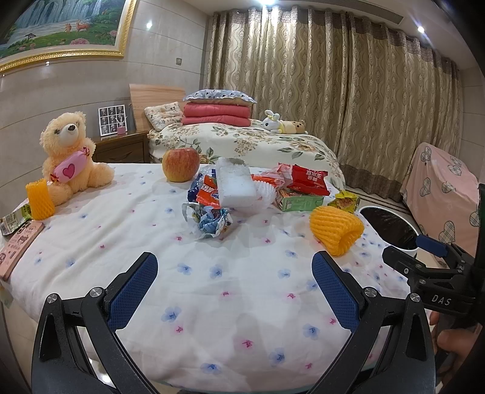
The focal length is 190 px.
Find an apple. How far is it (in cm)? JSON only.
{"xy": [180, 164], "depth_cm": 39.3}
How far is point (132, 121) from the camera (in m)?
1.367
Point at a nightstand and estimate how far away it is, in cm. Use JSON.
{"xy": [122, 148], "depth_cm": 112.8}
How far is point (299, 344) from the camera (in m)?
0.120
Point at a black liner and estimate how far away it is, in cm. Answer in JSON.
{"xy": [388, 229], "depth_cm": 40.0}
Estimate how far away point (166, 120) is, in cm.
149.3
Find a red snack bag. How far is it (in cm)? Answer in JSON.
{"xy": [308, 180], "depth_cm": 31.0}
